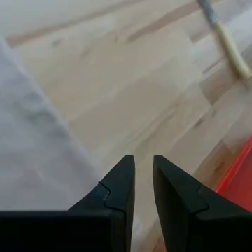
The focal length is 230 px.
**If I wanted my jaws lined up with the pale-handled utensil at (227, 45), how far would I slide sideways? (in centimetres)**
16.3 cm right

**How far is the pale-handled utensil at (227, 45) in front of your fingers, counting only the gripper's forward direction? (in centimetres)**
~31.3 cm

